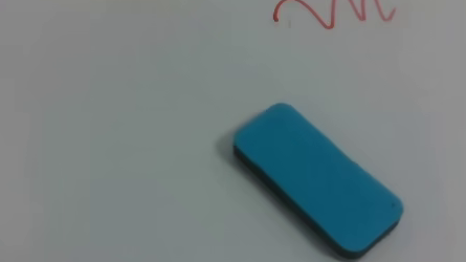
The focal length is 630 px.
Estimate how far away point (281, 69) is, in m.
0.448
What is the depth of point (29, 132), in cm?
40.8
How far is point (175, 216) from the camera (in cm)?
37.7
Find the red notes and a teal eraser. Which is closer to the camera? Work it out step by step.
Red notes: pixel (333, 7), depth ≈ 47.5 cm
Teal eraser: pixel (318, 179), depth ≈ 38.1 cm
Depths: 38.1 < 47.5
Closer: teal eraser
